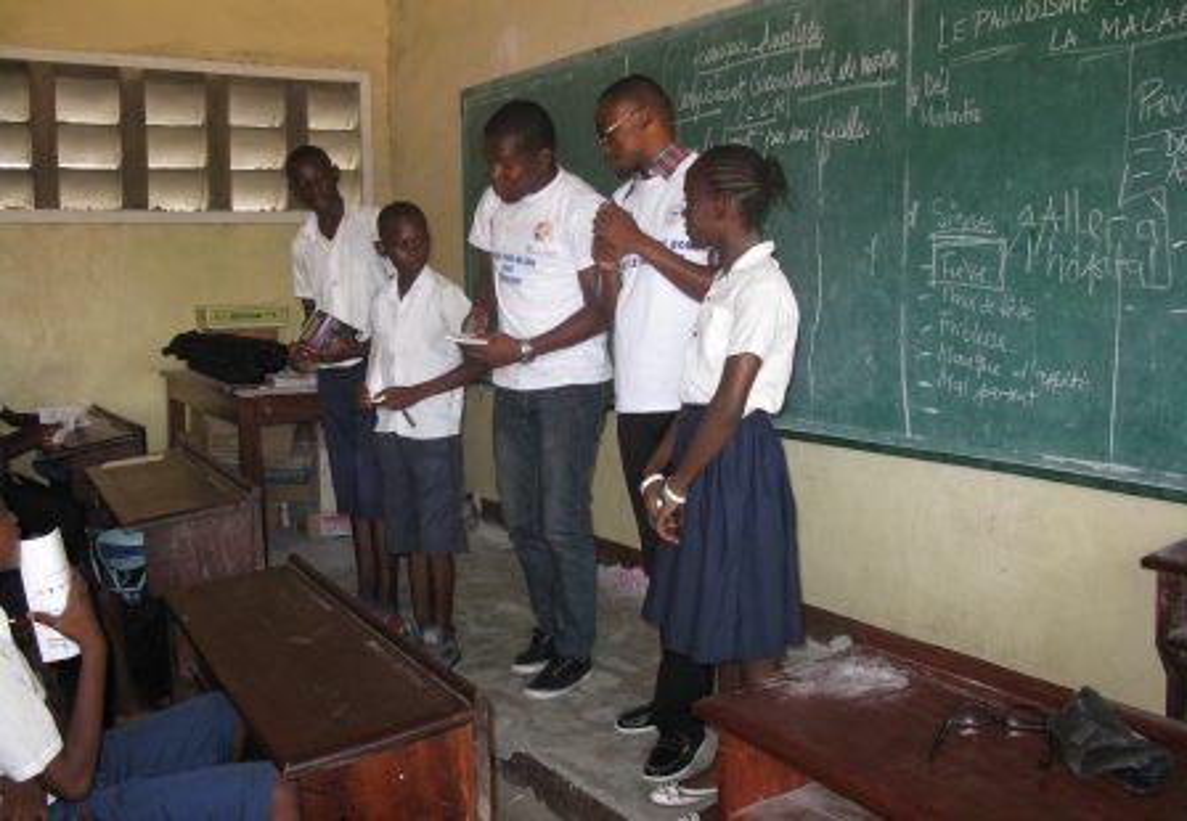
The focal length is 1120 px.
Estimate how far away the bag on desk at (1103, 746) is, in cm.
127.1
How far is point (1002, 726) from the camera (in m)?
1.43
